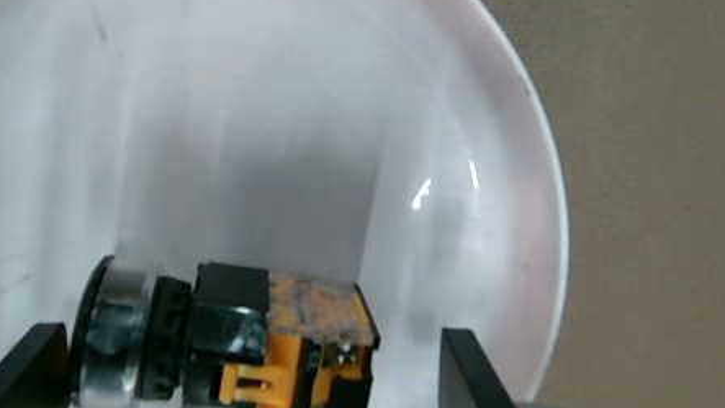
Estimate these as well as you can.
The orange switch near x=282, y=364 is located 1.0 in from the end effector's fingertips.
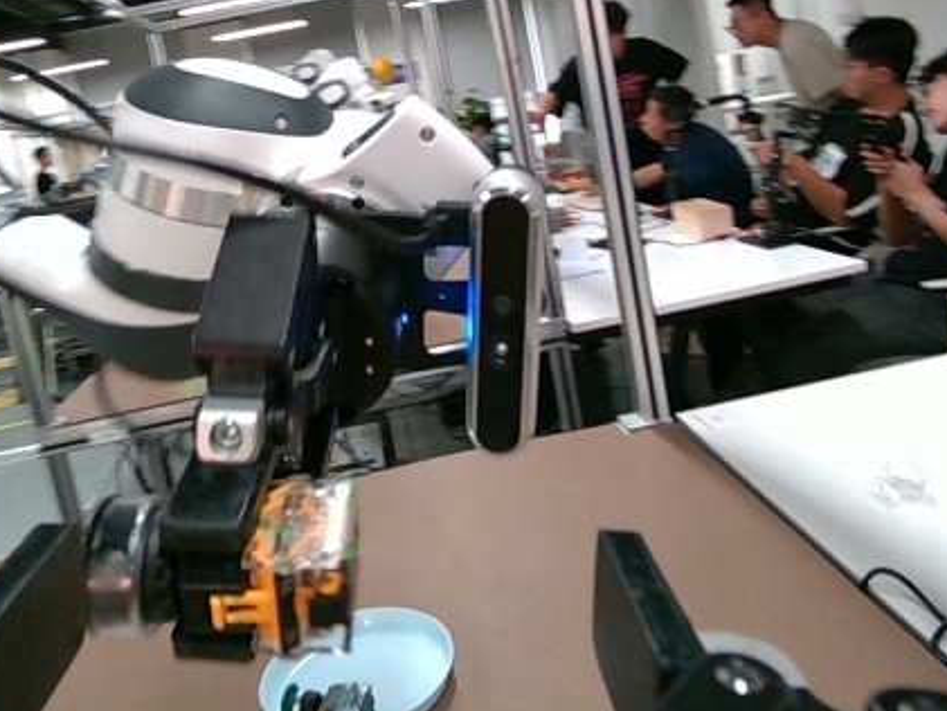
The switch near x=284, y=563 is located 4.2 in from the end effector's fingertips.
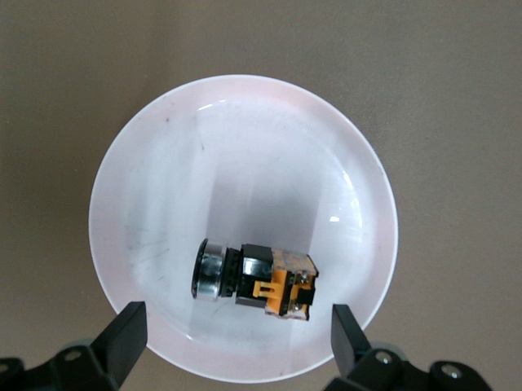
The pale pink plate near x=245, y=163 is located 3.4 in from the end effector's fingertips.
